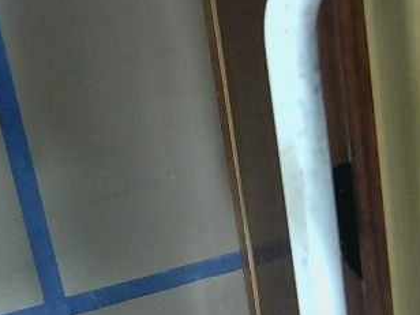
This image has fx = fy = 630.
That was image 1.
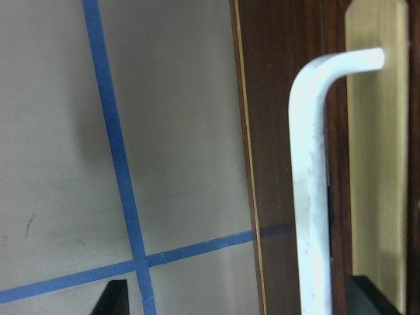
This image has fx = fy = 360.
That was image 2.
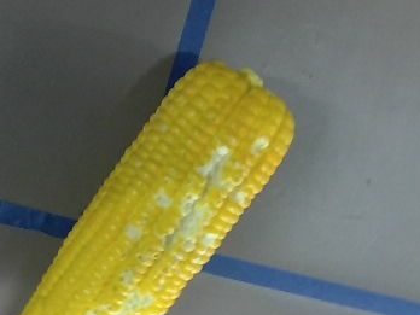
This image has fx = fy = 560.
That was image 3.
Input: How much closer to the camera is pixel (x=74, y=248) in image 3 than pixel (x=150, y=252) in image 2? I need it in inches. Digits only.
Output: 2.9
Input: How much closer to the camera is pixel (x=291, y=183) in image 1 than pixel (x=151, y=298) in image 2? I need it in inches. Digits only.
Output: 5.5
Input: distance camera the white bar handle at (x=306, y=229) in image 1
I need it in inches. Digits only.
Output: 5.9
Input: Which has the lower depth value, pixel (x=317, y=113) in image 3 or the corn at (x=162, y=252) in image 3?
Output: corn at (x=162, y=252) in image 3
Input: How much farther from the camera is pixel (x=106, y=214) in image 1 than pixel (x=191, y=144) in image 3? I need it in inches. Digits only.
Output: 3.7
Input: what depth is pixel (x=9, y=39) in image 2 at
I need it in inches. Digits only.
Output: 9.0
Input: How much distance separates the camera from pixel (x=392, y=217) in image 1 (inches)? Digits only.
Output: 6.8
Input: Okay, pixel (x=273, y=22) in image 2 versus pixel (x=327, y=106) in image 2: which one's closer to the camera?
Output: pixel (x=327, y=106) in image 2
